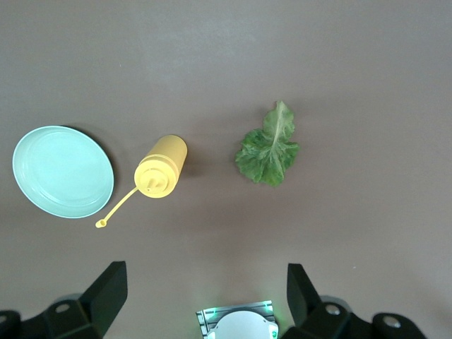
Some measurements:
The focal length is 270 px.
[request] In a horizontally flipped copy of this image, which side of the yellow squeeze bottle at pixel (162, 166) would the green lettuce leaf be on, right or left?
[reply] left
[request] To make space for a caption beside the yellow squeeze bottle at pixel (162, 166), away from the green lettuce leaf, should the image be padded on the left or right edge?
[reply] left
